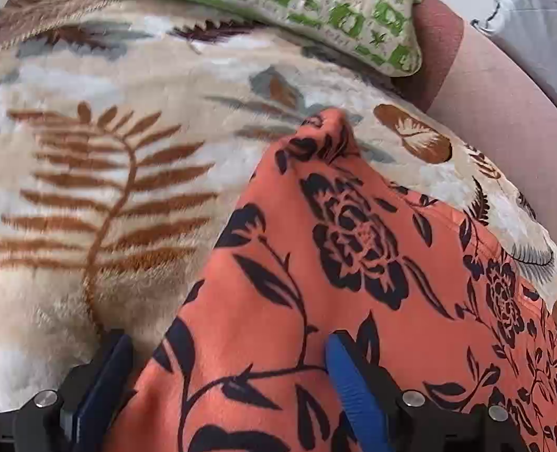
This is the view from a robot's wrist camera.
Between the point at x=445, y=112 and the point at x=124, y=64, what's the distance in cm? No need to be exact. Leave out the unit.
51
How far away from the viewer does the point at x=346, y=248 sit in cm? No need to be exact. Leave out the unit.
16
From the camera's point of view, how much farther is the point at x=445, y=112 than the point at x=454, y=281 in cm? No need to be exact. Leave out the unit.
30
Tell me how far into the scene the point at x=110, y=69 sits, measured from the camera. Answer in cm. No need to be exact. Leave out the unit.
23
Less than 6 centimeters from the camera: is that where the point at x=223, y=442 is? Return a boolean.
False
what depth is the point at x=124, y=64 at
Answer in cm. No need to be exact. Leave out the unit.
24
